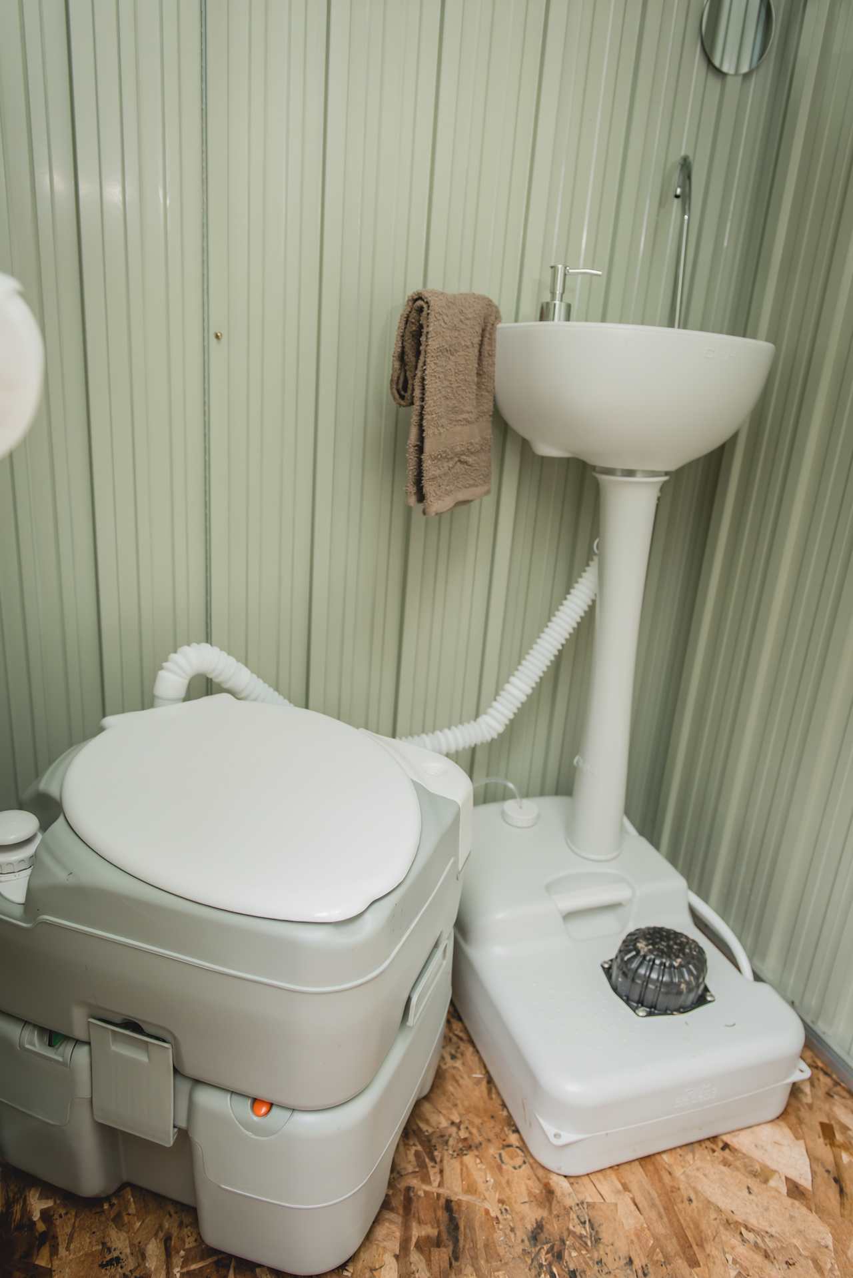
From the camera's viewpoint, the farther of the brown towel at [445, 394] and the white toilet lid at [247, 807] is the brown towel.
The depth of the sink bowl at [626, 390] is 1.29m.
Of the spot at [566, 688] and the spot at [108, 256], nearest the camera position is the spot at [108, 256].
From the look of it, the black pump cap at [659, 970] is 1.37m from the camera.
The camera sees the sink pedestal column at [613, 661] at a depth of 1.50m.
The picture puts the spot at [333, 520] at a depth of 1.54m.
The distance between the lens and the spot at [738, 282] is 1.61m.
